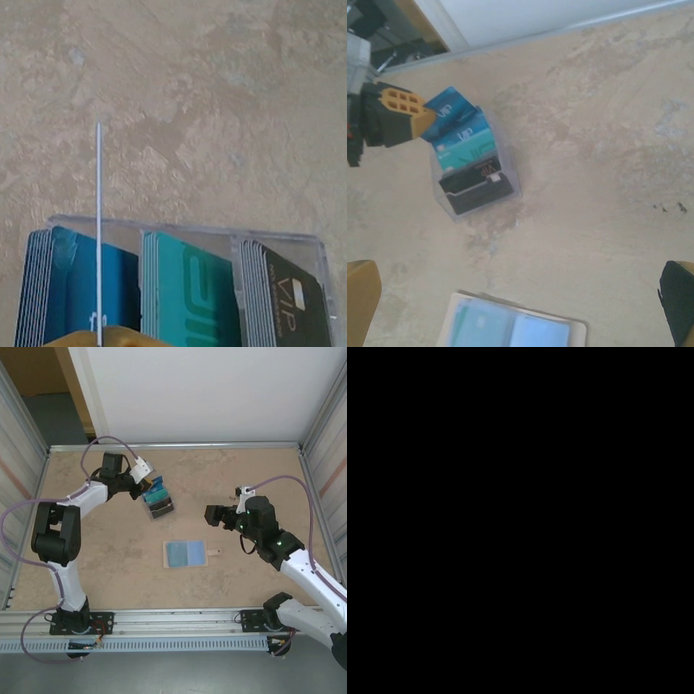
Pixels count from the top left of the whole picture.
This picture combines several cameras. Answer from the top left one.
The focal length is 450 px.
[request] In this photo, does the spot at pixel <309, 75> lie less than 200 mm from the point the shot was taken from? Yes or no?
[reply] No.
[request] I want to know how far the spot at pixel <187, 194> is from the camera. Reply in plain English.
[reply] It's roughly 235 mm from the lens.
[request] How much distance separates the camera from the spot at pixel <129, 286>? Reply in plain English.
[reply] 160 mm from the camera.
[request] Compare the depth of the spot at pixel <193, 248> and the spot at pixel <58, 124>; which is closer to the camera? Reply in plain English.
[reply] The spot at pixel <193, 248> is in front.
